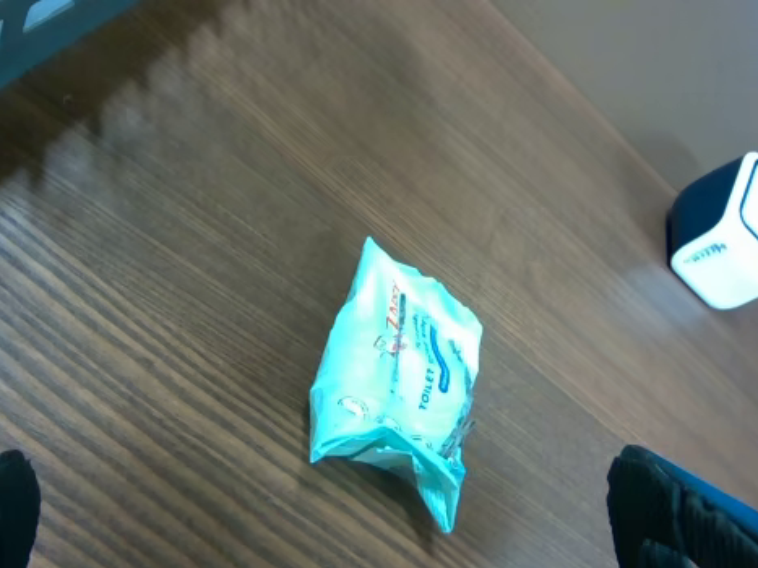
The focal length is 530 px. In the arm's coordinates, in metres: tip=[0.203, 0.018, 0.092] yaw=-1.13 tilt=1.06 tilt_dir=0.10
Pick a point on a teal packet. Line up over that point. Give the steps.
Teal packet: pixel (390, 395)
Spot straight below the gripper: (162, 525)
Gap right in the picture ≈ 0.074 m
Gap up in the picture ≈ 0.050 m
Picture right, in the arm's axes = (cos(yaw), sin(yaw)) = (cos(-1.13), sin(-1.13)) = (0.427, -0.904)
Picture up, in the arm's axes = (-sin(yaw), cos(yaw)) = (0.904, 0.427)
Move = gap right * picture right + gap up * picture up = 0.074 * (0.427, -0.904) + 0.050 * (0.904, 0.427) = (0.077, -0.046) m
Goal = tip + move = (0.203, 0.018) + (0.077, -0.046) = (0.280, -0.028) m
Length of the move = sqrt(0.077^2 + (-0.046)^2) = 0.090 m
Lined up already (within 0.02 m)? 0.090 >= 0.02, so no
